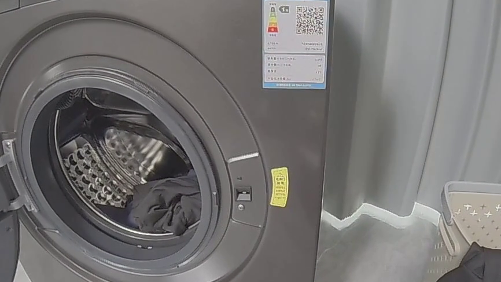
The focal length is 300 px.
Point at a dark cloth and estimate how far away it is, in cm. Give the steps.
Position in the image: (164, 204)
Opposite edges: (159, 179), (170, 232)
Span in the image = sqrt((170 - 159)**2 + (232 - 179)**2) = 54 px
Actual span ~ 9.3 cm
Depth = focal length * actual span / span in the image = 300 * 9.3 / 54 = 51.7 cm
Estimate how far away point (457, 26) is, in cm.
82.4
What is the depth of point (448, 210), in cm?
54.7
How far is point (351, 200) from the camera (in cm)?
103.1
